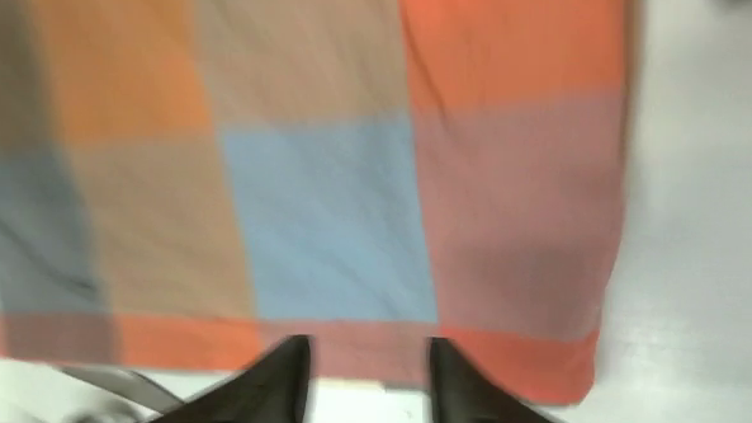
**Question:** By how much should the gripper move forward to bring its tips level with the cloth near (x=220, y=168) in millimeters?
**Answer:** 132 millimeters

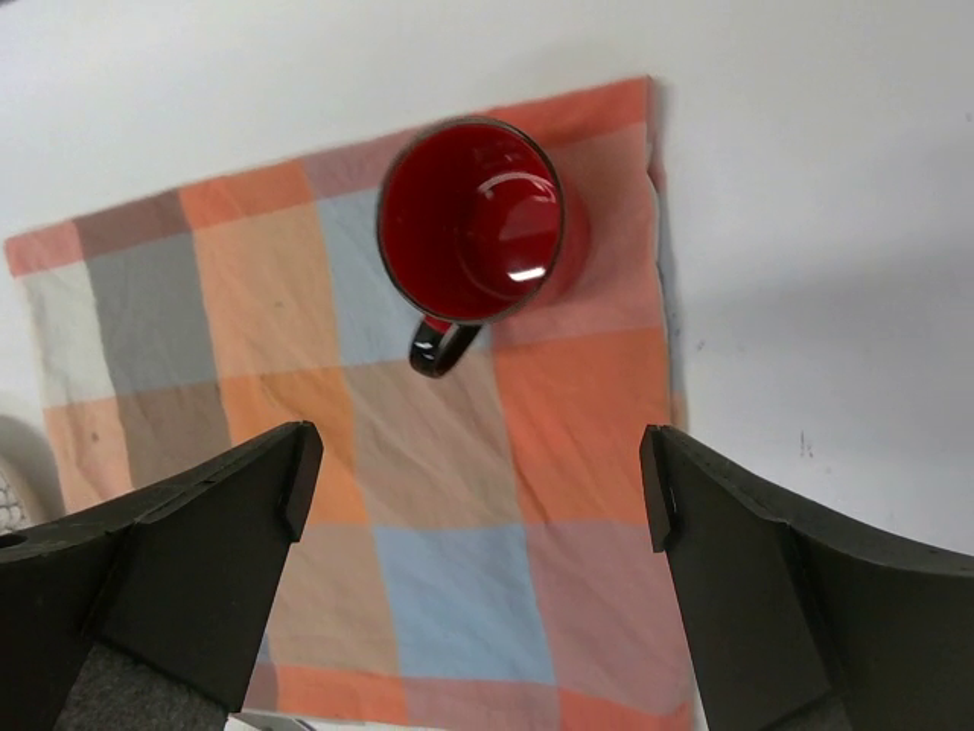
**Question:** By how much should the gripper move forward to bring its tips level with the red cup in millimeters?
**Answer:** 192 millimeters

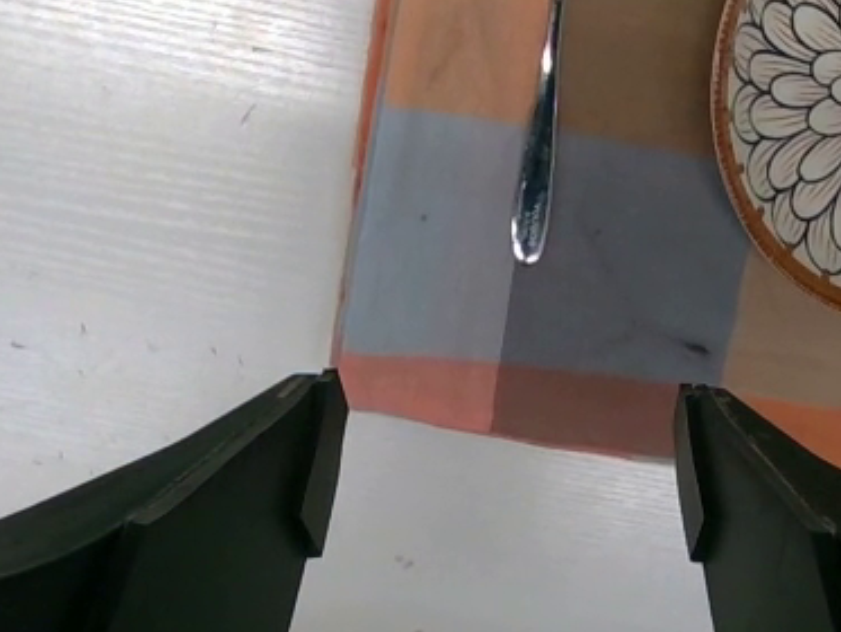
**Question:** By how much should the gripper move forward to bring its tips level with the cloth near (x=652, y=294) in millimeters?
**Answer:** 171 millimeters

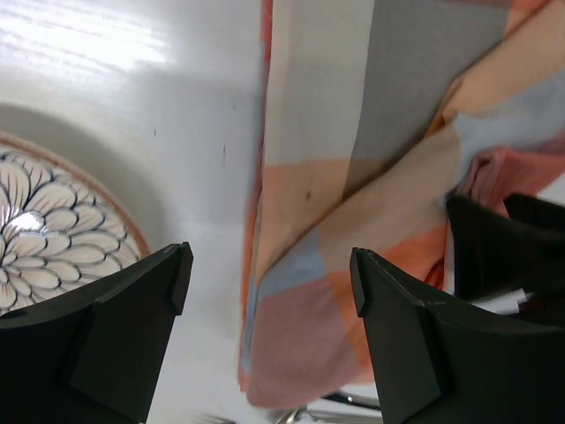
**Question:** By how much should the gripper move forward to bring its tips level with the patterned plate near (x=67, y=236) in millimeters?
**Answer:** 49 millimeters

